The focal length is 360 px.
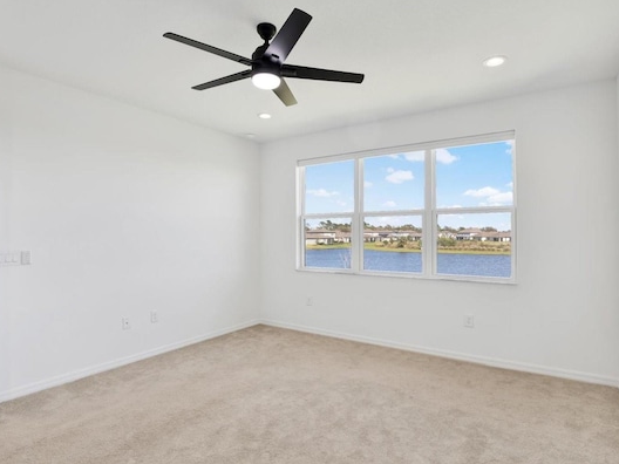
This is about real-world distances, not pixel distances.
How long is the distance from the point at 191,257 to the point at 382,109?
2789 mm

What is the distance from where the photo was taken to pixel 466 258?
3.77 m

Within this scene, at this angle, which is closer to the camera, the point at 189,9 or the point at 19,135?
the point at 189,9

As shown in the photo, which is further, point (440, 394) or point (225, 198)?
point (225, 198)

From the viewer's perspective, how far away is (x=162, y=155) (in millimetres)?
4126

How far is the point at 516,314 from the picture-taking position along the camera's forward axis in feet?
11.2

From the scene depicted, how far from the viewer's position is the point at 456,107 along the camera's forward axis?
373cm

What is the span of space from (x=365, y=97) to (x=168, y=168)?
7.61ft

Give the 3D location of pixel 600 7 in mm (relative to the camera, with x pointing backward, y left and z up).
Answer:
(-2021, -1695, 1305)

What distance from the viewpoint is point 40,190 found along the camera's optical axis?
3180mm

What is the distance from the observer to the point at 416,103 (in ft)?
12.0

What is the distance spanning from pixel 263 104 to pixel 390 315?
8.89ft

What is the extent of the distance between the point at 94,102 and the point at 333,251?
307cm

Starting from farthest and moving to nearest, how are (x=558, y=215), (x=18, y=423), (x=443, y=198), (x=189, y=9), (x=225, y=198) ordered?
(x=225, y=198), (x=443, y=198), (x=558, y=215), (x=18, y=423), (x=189, y=9)

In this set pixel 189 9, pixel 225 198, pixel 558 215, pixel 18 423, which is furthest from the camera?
pixel 225 198

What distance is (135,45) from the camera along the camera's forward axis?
2586mm

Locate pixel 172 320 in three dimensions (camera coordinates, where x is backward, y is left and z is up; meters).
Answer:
(-4.22, 1.54, -1.00)

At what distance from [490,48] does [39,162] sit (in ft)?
12.1

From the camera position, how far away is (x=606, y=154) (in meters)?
3.00

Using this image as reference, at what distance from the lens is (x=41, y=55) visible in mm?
2776

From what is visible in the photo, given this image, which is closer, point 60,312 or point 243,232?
point 60,312

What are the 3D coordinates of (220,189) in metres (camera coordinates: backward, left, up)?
(-4.81, 1.15, 0.56)

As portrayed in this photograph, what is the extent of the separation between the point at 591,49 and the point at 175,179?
403 centimetres
